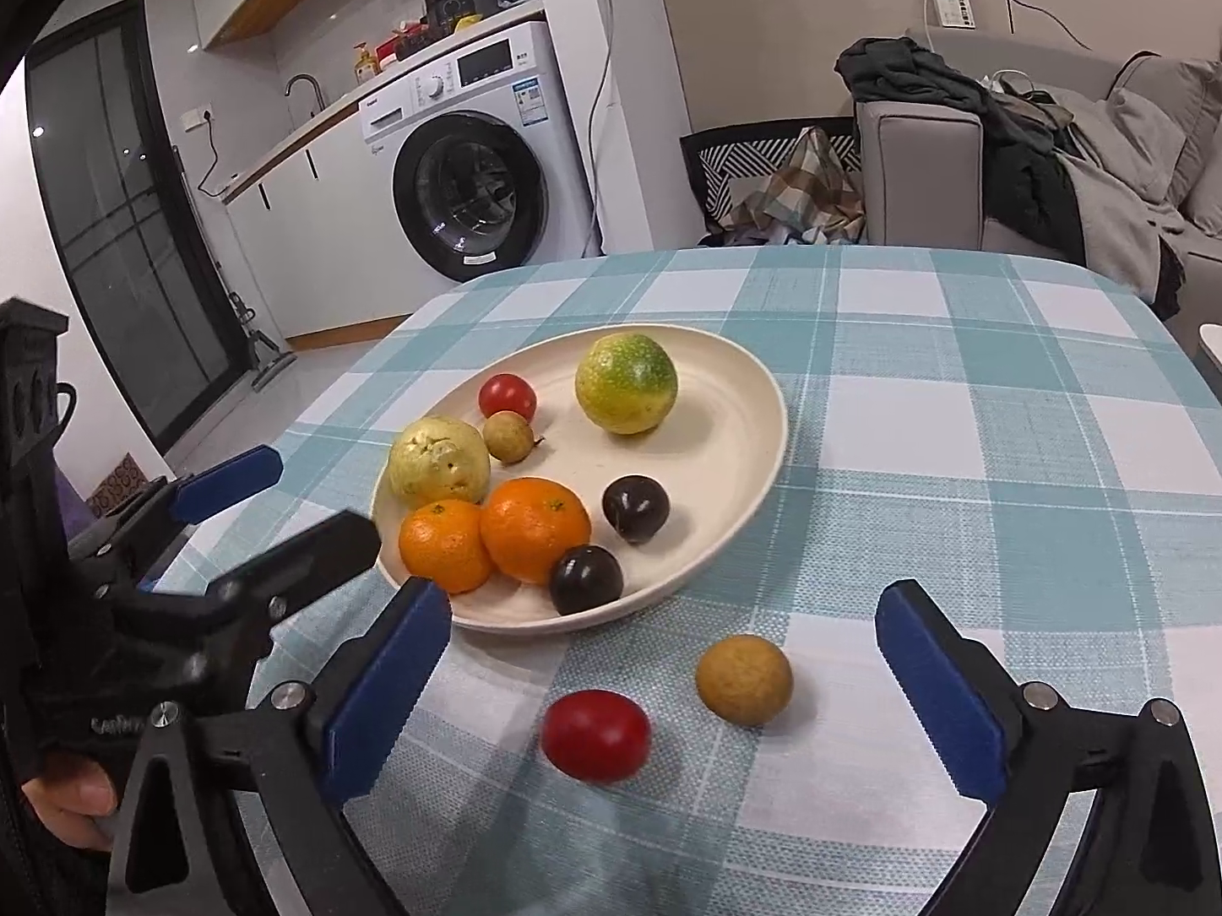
A crop window is centered on the pale guava. To re-center it on the brown longan, which way should it slide, right or left?
right
If the items were listed from top to bottom as they appear in the image, would the green-yellow citrus come after the brown longan?
no
If you traced a finger across the picture starting from its left side, would it hit the green-yellow citrus after the pale guava?
yes
